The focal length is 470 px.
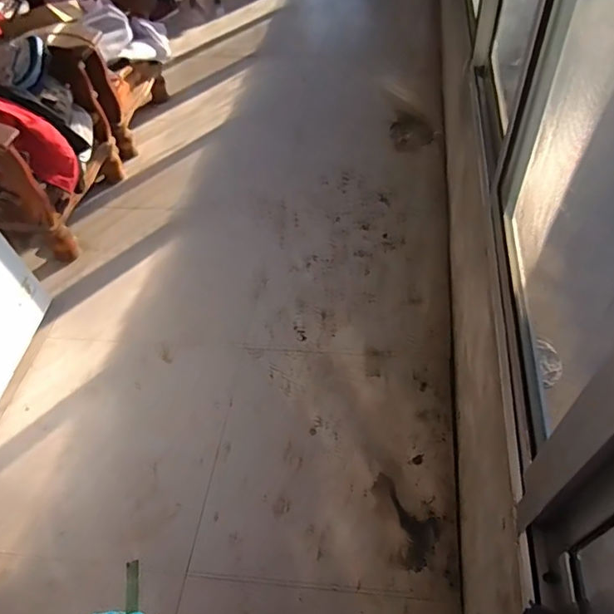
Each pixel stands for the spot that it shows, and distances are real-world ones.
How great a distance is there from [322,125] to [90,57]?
3.573 ft

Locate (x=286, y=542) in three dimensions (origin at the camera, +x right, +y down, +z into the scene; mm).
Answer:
(-58, 664, 1253)

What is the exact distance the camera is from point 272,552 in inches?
48.75

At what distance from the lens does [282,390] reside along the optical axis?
157.2 centimetres

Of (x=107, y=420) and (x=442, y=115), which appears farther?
(x=442, y=115)

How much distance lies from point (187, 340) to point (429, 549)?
3.539ft

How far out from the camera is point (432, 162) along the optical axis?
2.28 metres

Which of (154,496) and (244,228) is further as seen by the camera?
(244,228)

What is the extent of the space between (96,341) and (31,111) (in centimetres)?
87.7

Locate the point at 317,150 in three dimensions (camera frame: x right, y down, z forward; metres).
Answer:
(0.064, -0.763, 2.504)

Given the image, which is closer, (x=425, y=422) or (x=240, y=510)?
(x=240, y=510)

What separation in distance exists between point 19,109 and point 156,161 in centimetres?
67.7

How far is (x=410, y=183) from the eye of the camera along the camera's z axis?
7.330ft

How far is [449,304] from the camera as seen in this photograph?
179.2cm

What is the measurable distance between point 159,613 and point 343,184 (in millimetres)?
1860

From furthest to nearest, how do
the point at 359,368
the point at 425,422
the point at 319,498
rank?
the point at 359,368 → the point at 425,422 → the point at 319,498

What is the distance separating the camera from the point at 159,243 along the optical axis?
2.08 meters

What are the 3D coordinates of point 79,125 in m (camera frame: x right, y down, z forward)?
(-0.910, -0.709, 2.091)

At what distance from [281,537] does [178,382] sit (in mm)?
636

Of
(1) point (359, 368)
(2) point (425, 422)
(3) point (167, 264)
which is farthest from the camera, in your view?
(3) point (167, 264)

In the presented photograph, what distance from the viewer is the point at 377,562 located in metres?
1.20

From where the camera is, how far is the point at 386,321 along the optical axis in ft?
5.57

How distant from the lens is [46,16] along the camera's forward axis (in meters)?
2.36
